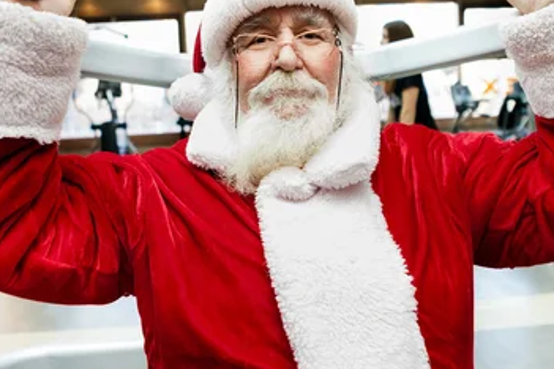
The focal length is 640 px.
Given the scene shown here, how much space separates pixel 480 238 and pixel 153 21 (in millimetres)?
9547

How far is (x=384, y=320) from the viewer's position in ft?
2.77

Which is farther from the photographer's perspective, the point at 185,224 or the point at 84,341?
the point at 84,341

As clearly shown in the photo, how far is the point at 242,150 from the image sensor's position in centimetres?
95

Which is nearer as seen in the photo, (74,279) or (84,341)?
(74,279)

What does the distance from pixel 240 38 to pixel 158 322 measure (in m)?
0.47

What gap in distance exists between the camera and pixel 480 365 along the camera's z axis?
2.37m

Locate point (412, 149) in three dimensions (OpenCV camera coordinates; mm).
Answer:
(216, -56, 1004)

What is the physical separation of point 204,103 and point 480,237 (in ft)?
1.73

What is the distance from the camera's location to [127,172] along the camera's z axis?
3.10 ft

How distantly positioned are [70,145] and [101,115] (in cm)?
71

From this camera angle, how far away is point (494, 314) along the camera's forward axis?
2893mm

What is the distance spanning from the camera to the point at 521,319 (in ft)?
9.20

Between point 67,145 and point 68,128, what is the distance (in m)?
0.40

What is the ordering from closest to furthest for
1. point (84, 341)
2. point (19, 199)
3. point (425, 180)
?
1. point (19, 199)
2. point (425, 180)
3. point (84, 341)

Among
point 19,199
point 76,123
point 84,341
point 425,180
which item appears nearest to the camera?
point 19,199

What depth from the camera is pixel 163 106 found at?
9.82 m

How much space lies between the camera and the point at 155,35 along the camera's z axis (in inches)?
392

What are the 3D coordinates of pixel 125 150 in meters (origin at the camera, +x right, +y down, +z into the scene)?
(-1.68, -0.38, 7.24)

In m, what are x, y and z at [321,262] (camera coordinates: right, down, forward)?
(0.06, 0.11, 0.86)

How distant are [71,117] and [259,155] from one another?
386 inches

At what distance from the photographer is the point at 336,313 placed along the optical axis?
2.77 feet

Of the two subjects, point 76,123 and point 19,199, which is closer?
point 19,199
